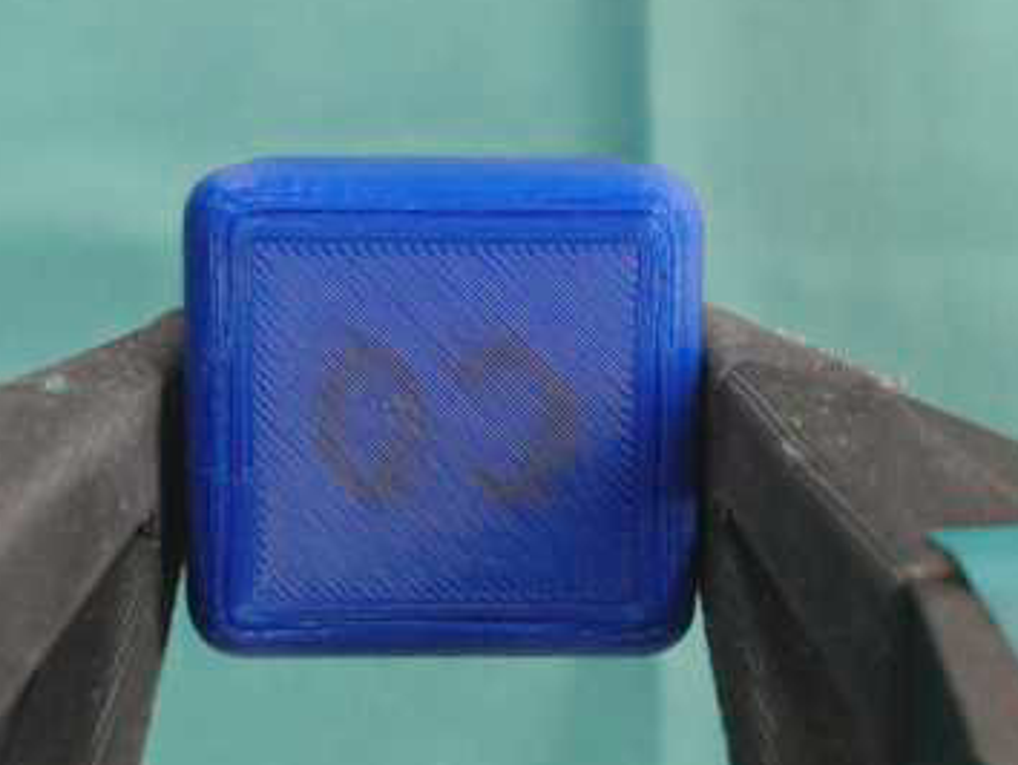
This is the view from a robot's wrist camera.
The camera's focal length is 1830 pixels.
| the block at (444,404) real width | 4.1 centimeters |
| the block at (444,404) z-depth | 14.6 centimeters |
